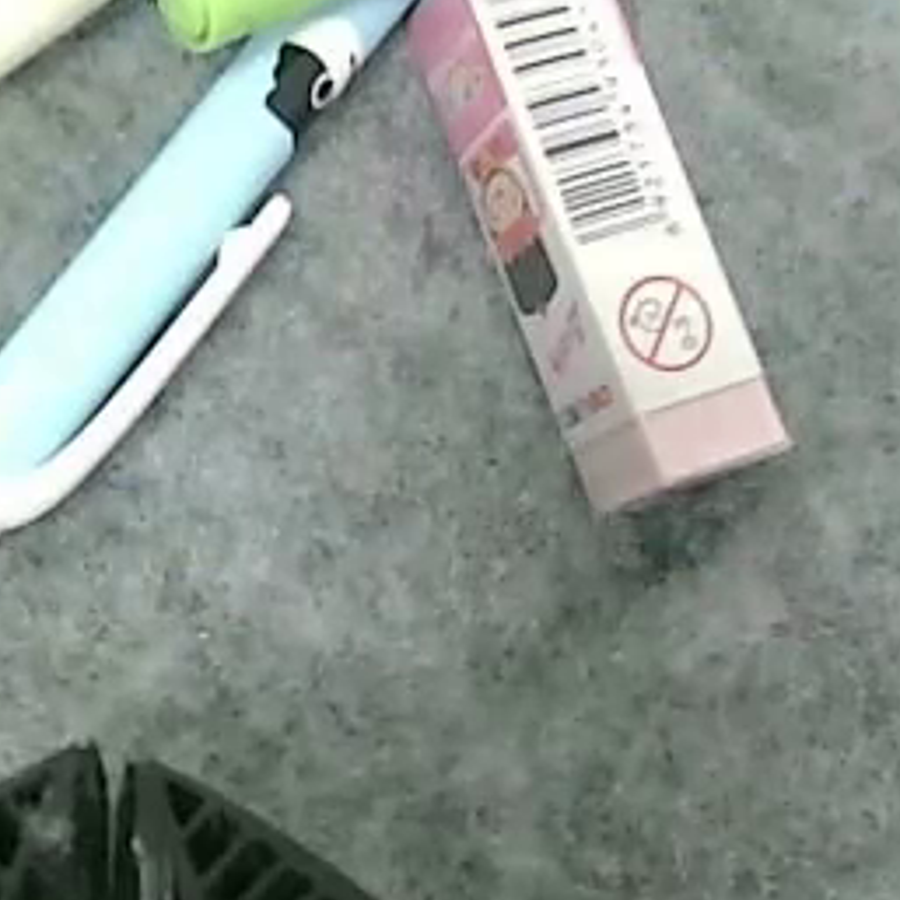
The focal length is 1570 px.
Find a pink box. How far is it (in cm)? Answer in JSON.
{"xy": [527, 54], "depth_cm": 16.1}
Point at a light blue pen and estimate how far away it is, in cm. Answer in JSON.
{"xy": [61, 369], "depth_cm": 15.3}
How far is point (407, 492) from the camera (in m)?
0.163
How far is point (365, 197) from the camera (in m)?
0.169
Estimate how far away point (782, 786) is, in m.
0.166
